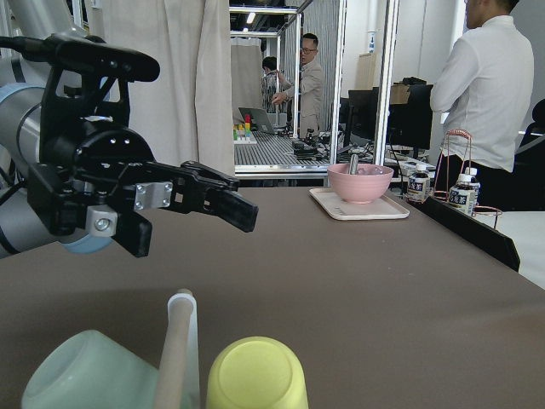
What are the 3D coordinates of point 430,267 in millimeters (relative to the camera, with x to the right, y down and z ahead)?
(299, 123, 751)

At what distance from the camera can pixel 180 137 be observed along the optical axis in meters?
1.892

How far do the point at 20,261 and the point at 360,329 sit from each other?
64.3 centimetres

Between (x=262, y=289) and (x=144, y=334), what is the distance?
0.678 ft

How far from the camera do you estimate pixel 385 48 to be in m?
1.316

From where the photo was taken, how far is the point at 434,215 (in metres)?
1.054

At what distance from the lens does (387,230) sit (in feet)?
3.152

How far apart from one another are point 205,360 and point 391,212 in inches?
29.48

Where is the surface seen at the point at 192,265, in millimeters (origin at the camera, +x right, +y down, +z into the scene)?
(-155, 118, 749)

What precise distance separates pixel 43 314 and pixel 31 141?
36.4cm

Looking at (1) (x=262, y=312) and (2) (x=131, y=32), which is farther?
(2) (x=131, y=32)

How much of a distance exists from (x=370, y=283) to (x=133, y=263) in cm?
44.4

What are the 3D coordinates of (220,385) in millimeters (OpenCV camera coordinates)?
(-30, 105, 227)

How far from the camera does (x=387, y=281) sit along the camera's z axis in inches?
27.33

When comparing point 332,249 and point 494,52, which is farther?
point 494,52

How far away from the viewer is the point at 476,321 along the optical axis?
0.573 metres

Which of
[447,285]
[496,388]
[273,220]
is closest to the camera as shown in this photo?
[496,388]

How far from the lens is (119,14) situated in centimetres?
180.5

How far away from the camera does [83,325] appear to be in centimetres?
55.0

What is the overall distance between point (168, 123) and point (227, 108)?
0.294 metres

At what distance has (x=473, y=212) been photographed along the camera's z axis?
1.100 meters

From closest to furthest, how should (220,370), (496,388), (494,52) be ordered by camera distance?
(220,370) < (496,388) < (494,52)

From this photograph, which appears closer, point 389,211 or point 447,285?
point 447,285
